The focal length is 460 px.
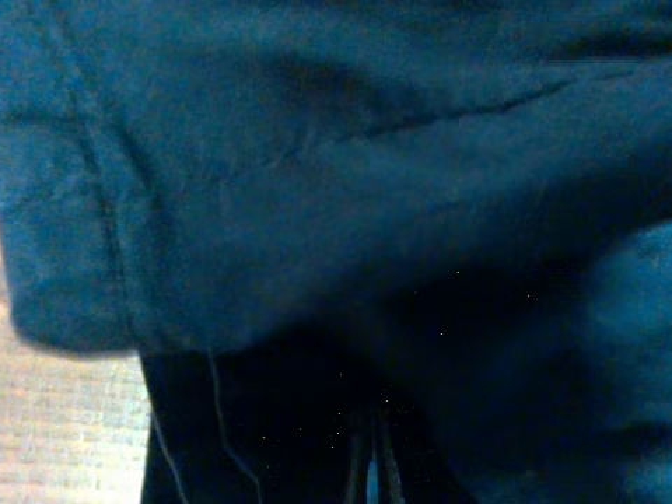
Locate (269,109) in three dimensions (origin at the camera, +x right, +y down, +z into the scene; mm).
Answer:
(-13, -29, 95)

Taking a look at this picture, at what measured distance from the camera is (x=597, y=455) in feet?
0.33

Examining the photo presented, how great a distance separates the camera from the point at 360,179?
96 millimetres

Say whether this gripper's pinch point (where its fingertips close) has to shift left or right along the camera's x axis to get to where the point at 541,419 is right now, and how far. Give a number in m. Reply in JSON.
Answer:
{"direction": "right", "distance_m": 0.039}

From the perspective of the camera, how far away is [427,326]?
3.86 inches

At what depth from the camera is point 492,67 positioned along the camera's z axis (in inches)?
3.69

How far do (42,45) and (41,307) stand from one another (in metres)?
0.05

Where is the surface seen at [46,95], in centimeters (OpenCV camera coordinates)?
(-5.6, -3.1, 9.3)

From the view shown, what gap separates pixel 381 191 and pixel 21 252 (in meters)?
0.07

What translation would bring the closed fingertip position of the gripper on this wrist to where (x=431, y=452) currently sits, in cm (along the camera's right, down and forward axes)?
(0.7, -0.4, -2.7)

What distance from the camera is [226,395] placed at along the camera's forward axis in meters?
0.10

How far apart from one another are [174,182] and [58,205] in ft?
0.08

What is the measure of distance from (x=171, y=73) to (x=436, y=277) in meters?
0.07

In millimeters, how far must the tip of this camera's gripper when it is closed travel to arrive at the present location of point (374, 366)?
10

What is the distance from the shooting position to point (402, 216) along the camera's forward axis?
0.09 m

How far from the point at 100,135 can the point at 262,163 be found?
3.2 centimetres

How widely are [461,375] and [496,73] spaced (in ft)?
0.21

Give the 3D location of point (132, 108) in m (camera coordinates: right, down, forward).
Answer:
(-0.040, -0.029, 0.094)

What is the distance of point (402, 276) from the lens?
0.10 meters

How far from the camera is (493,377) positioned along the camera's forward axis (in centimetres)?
9.8

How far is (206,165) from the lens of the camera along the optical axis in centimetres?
9.6
